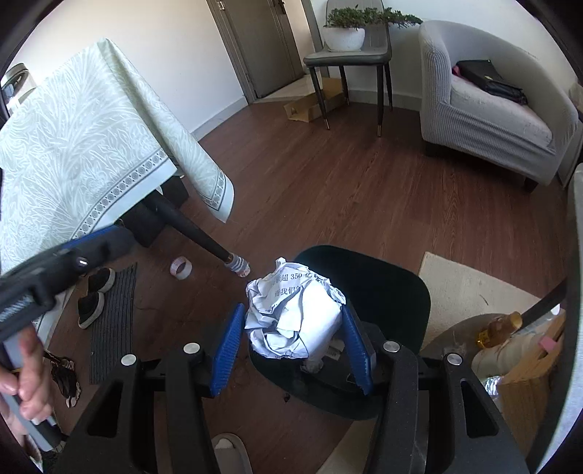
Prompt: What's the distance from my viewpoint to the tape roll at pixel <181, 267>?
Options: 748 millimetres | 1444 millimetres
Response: 748 millimetres

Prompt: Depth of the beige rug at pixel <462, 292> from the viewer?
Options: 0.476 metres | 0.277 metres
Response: 0.476 metres

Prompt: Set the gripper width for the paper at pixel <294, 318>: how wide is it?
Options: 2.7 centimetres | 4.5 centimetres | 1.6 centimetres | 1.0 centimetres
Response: 4.5 centimetres

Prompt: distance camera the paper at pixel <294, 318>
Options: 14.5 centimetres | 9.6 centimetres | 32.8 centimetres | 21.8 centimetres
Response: 9.6 centimetres

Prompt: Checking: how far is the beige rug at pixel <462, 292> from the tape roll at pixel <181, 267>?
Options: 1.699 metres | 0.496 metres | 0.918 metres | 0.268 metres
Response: 0.918 metres

